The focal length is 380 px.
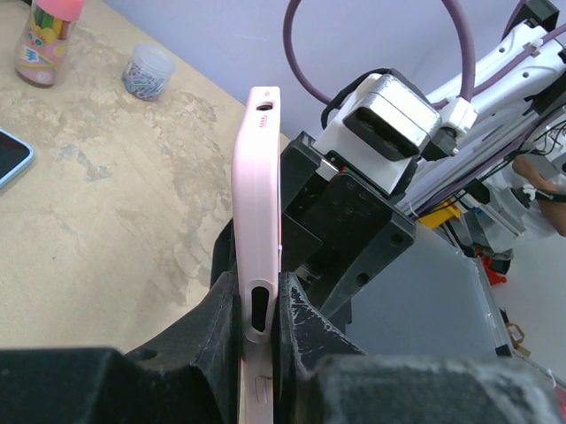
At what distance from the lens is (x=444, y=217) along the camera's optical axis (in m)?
0.891

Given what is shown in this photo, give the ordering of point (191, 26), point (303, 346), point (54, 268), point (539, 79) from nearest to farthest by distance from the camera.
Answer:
point (303, 346), point (54, 268), point (539, 79), point (191, 26)

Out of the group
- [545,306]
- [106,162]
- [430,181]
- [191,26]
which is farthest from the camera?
[545,306]

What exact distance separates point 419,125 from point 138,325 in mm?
293

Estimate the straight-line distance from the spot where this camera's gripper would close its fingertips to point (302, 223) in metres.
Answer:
0.094

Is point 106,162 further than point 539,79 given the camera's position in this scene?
Yes

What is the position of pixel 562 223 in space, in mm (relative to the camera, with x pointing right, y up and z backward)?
(1019, -44, -1375)

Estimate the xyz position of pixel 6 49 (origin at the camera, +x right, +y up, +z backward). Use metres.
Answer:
(-0.327, 0.193, -0.446)

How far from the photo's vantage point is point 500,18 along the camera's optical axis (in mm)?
611

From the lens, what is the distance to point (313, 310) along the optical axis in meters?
0.100

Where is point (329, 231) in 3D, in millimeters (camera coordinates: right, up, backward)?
(29, -13, -239)

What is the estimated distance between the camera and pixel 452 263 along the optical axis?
0.869 metres

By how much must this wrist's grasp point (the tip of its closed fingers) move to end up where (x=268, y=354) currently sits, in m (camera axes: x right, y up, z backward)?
(0.003, -0.018, 0.029)

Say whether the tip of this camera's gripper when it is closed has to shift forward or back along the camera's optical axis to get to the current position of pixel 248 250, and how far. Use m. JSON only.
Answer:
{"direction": "back", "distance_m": 0.039}

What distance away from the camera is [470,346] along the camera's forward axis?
27.17 inches

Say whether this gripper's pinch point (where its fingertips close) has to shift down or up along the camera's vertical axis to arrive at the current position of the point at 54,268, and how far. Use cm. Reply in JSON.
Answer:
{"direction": "down", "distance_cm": 2.3}

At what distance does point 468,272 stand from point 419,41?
0.545m

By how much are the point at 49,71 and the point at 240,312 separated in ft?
1.469

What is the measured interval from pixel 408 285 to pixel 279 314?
63.3 centimetres

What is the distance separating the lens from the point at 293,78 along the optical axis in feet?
2.337

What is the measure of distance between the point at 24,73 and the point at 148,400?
1.642 feet

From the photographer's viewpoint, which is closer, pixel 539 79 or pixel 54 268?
pixel 54 268

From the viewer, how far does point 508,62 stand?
0.370 meters

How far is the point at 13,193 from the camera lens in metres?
0.347

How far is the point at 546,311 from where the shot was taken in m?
2.533

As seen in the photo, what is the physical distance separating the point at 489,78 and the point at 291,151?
0.268 m

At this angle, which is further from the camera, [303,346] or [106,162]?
[106,162]
